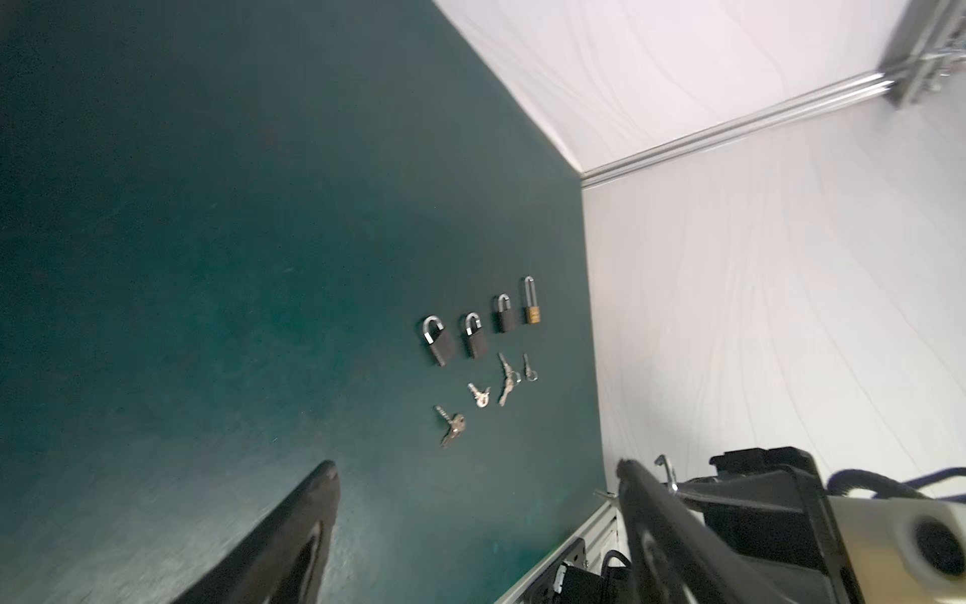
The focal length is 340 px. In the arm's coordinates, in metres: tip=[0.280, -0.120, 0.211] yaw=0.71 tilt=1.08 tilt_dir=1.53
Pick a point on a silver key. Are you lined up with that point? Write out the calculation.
Silver key: at (458, 422)
Going straight down, the gripper lands at: (215, 425)
Gap right in the picture ≈ 0.236 m
Gap up in the picture ≈ -0.020 m
Picture right, in the arm's axes = (cos(yaw), sin(yaw)) = (cos(0.71), sin(0.71)) = (0.758, 0.652)
Picture up, in the arm's axes = (-sin(yaw), cos(yaw)) = (-0.652, 0.758)
Move = gap right × picture right + gap up × picture up = 0.236 × (0.758, 0.652) + (-0.020) × (-0.652, 0.758) = (0.192, 0.139) m
New position = tip + move = (0.280, -0.120) + (0.192, 0.139) = (0.472, 0.019) m
Distance to move = √(0.192² + 0.139²) = 0.237 m
Lined up (within 0.02 m)? 0.237 ≥ 0.02, so no
